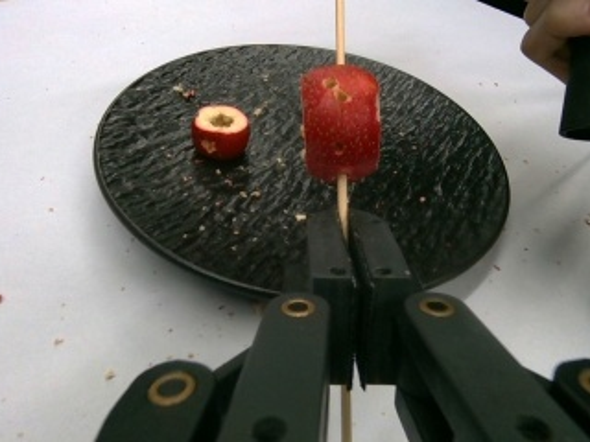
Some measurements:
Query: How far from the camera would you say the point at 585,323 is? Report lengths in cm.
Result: 17.2
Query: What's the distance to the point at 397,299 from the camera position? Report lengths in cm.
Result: 7.6
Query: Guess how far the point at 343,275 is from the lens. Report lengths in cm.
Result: 7.8
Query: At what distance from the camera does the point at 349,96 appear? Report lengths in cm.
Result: 9.0
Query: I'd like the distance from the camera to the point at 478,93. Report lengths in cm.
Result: 31.6
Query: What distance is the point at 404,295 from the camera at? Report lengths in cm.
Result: 7.6
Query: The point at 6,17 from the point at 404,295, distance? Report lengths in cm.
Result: 38.2
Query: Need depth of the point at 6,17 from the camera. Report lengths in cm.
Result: 31.3
